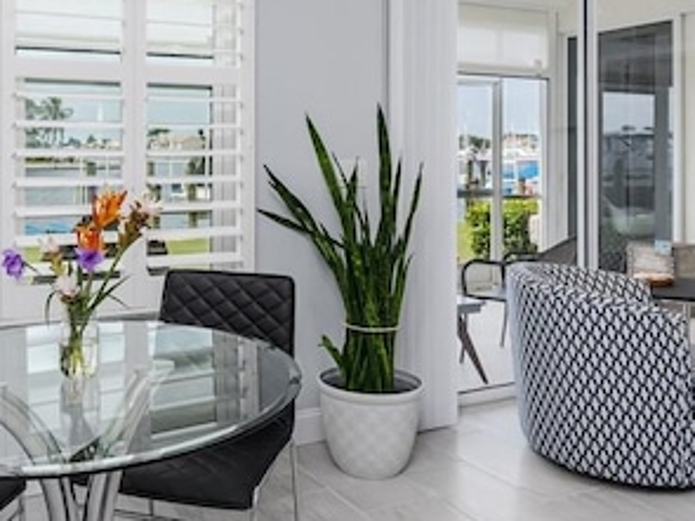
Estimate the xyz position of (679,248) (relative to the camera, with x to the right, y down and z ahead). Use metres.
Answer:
(1.64, -0.08, 4.17)

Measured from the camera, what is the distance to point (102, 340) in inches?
87.6

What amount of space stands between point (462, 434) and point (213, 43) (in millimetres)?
2073

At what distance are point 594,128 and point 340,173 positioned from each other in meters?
1.70

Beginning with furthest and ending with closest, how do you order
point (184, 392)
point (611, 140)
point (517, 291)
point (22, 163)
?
point (611, 140), point (517, 291), point (22, 163), point (184, 392)

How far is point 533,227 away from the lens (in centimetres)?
433

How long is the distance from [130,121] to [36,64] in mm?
410

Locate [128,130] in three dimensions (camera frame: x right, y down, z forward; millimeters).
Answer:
(-853, -504, 2954)

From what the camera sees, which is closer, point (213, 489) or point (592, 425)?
point (213, 489)

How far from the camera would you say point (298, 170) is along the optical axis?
340 cm

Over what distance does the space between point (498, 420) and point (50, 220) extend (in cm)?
231

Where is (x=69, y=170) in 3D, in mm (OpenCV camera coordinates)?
(-1049, -337, 2855)

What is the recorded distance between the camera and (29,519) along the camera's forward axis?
109 inches

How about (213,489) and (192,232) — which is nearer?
(213,489)

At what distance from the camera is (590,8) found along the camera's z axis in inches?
171

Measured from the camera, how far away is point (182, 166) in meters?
3.14

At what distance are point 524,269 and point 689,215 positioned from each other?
6.75ft

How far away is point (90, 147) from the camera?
9.50 ft

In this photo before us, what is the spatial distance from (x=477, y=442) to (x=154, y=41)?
2.22m

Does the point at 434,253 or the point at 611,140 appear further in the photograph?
the point at 611,140

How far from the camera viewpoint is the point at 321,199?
349 cm

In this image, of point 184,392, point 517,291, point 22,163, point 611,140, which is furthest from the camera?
point 611,140

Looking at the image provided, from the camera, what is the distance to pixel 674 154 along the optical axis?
494cm
